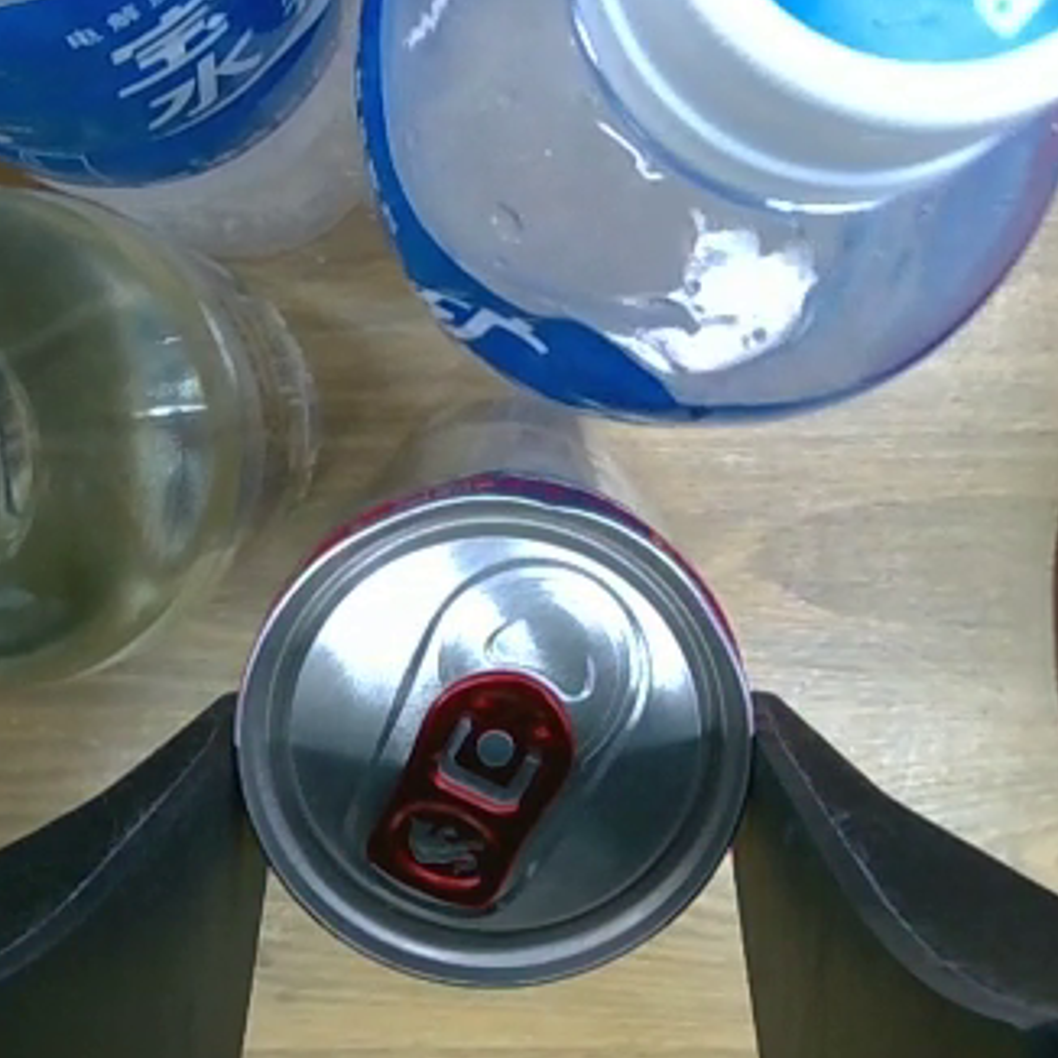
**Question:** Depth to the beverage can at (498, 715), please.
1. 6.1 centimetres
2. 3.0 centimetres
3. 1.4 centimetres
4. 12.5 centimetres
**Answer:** 4.

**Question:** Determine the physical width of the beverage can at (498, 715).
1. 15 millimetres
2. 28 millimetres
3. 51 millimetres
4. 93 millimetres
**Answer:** 3.

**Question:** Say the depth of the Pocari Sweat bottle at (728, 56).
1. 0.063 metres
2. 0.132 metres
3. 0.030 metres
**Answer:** 1.

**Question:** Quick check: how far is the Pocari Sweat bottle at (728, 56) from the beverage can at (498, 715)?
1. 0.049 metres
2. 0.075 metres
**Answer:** 2.

